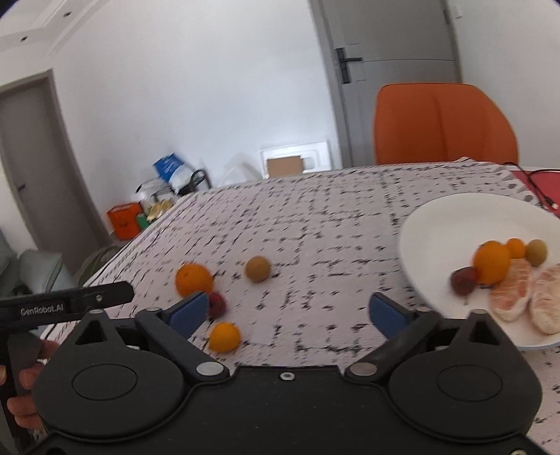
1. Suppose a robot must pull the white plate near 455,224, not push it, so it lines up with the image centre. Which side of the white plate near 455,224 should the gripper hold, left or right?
left
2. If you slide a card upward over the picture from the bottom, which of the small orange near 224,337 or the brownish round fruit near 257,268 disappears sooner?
the small orange
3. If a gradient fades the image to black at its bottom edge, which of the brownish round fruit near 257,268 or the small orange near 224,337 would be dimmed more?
the small orange
